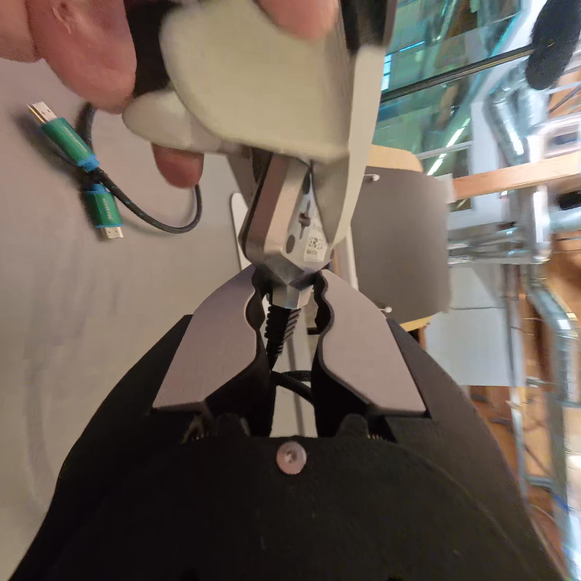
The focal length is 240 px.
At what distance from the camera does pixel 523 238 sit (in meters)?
2.638

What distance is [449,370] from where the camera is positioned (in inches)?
169.74

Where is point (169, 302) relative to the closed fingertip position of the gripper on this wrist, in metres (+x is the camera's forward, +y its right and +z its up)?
(0.116, -0.129, -0.023)

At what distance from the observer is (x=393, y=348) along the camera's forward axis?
7.9 cm

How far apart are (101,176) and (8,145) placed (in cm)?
4.7

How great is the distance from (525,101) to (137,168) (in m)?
4.076

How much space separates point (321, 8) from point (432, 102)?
5965mm

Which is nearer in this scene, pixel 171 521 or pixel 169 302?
pixel 171 521

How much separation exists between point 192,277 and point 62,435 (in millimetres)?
179

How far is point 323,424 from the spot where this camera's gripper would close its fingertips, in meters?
0.130

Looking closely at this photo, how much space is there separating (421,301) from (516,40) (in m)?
3.695

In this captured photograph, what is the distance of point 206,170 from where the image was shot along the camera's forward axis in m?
0.345

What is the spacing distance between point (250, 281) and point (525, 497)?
6.411 meters

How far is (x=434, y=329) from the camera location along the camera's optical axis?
4.330 metres

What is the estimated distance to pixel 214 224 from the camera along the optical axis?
1.150 feet

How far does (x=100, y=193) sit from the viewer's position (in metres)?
0.190

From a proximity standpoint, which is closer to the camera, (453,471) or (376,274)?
(453,471)

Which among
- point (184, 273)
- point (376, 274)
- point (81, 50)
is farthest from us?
point (376, 274)

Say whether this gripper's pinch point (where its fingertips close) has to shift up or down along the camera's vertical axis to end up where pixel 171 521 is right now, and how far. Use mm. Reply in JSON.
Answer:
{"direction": "down", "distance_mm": 49}

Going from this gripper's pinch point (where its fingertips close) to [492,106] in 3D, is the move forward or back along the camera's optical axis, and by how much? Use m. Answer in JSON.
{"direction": "forward", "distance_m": 2.768}

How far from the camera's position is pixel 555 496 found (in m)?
2.826

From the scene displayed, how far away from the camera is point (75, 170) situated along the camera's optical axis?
187 mm

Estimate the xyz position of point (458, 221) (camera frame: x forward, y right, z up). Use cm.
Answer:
(355.4, 245.5, 99.9)

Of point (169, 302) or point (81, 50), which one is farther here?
point (169, 302)

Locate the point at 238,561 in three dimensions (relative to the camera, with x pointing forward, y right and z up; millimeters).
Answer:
(37, -8, -42)

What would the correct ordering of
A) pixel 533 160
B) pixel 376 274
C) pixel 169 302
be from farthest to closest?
1. pixel 533 160
2. pixel 376 274
3. pixel 169 302

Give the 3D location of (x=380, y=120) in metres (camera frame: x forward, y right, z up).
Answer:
(4.683, 1.724, 3.259)
